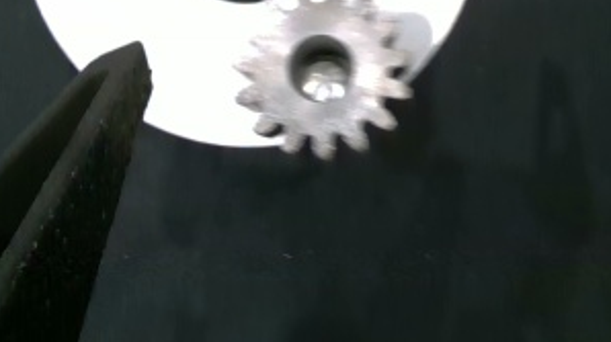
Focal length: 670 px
Input: How far back from the lens is the surface at 148,201?
Output: Roughly 0.219 metres from the viewpoint.
Input: How far away does the surface at 9,191 sit from the point where this was shot?
Output: It's 0.091 metres away.
Input: From the viewpoint of this shot, is the surface at 349,23 under 0.4 metres away? True or false?
Output: true
Input: Camera distance of the gear seen at 322,72?
Output: 0.178 metres.
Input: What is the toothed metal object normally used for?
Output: It is used to transmit rotation between parts of a machine.
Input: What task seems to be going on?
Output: A gripper seems to be handling or approaching a metal gear.
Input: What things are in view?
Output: A metal gear, a white round object, a dark gripper finger and a dark surface.
